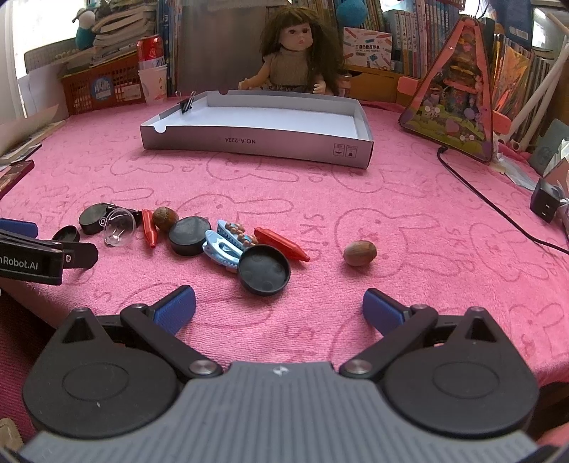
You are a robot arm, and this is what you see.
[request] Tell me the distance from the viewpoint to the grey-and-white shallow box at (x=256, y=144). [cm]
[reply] Around 30.0 centimetres.
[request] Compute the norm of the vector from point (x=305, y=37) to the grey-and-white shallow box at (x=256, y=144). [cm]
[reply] Best guess: 32.6 centimetres.
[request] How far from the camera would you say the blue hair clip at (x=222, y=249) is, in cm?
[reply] 17.9 centimetres from the camera.
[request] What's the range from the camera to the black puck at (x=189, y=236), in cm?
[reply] Depth: 18.6 centimetres.
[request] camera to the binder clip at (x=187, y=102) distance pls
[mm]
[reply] It's about 408 millimetres away.
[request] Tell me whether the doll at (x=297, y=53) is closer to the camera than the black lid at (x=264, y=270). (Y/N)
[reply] N
